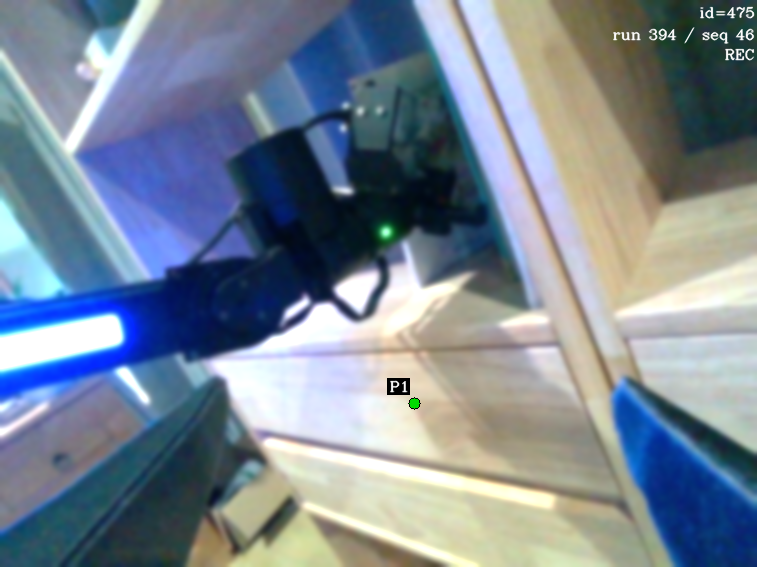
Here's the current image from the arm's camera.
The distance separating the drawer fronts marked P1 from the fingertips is 34.8 cm.
